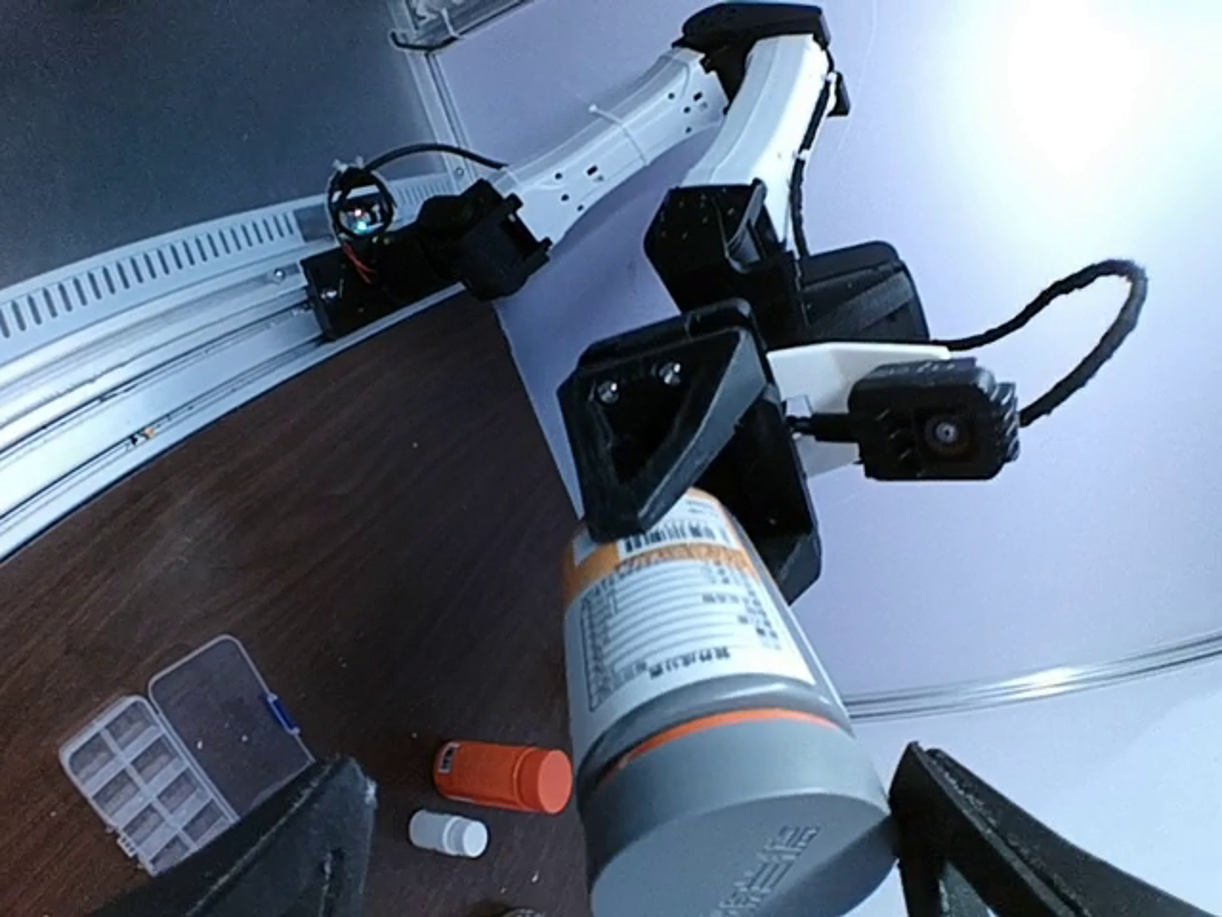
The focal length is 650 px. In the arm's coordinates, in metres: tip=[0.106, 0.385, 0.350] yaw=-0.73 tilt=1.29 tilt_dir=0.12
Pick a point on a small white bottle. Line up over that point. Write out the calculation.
Small white bottle: pixel (455, 835)
Going straight down, the gripper lands at: (630, 800)
Error right in the picture ≈ 0.303 m (measured in the arm's xy plane; from this camera angle, the point appears left of the landing spot)
Error up in the picture ≈ -0.088 m
Picture right, in the arm's axes = (cos(yaw), sin(yaw)) = (cos(-0.73), sin(-0.73)) = (0.745, -0.667)
Picture up, in the arm's axes = (-sin(yaw), cos(yaw)) = (0.667, 0.745)
Move = error right * picture right + error up * picture up = 0.303 * (0.745, -0.667) + (-0.088) * (0.667, 0.745) = (0.167, -0.268) m
New position = tip + move = (0.106, 0.385) + (0.167, -0.268) = (0.273, 0.117) m
Length of the move = sqrt(0.167^2 + (-0.268)^2) = 0.316 m
Lined up already (within 0.02 m)? 0.316 >= 0.02, so no
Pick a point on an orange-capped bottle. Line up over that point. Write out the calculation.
Orange-capped bottle: pixel (520, 778)
Going straight down, the gripper lands at: (630, 800)
Error right in the picture ≈ 0.327 m (measured in the arm's xy plane; from this camera angle, the point appears left of the landing spot)
Error up in the picture ≈ -0.040 m (measured in the arm's xy plane; from this camera angle, the point appears above the landing spot)
Picture right, in the arm's axes = (cos(yaw), sin(yaw)) = (cos(-0.73), sin(-0.73)) = (0.745, -0.667)
Picture up, in the arm's axes = (-sin(yaw), cos(yaw)) = (0.667, 0.745)
Move = error right * picture right + error up * picture up = 0.327 * (0.745, -0.667) + (-0.040) * (0.667, 0.745) = (0.217, -0.248) m
New position = tip + move = (0.106, 0.385) + (0.217, -0.248) = (0.323, 0.137) m
Length of the move = sqrt(0.217^2 + (-0.248)^2) = 0.330 m
Lined up already (within 0.02 m)? 0.330 >= 0.02, so no
